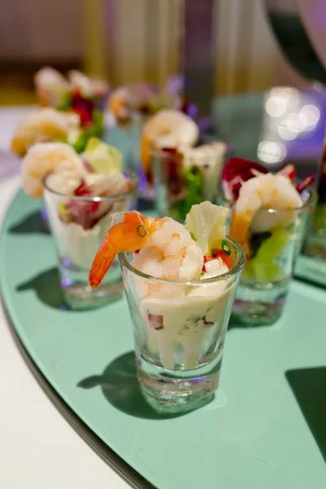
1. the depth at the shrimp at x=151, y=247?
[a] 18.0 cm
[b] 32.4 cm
b
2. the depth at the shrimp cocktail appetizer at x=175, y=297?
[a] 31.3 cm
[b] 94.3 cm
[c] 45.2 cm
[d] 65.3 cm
a
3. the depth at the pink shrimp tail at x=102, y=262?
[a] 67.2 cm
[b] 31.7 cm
b
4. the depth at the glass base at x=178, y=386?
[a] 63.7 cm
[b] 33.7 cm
b
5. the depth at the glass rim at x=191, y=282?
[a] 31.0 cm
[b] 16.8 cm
a
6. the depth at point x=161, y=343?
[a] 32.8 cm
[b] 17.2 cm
a
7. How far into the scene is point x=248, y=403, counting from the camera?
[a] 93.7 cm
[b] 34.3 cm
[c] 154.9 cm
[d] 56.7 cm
b
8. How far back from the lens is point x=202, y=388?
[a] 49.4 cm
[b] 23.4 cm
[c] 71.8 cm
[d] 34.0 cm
d
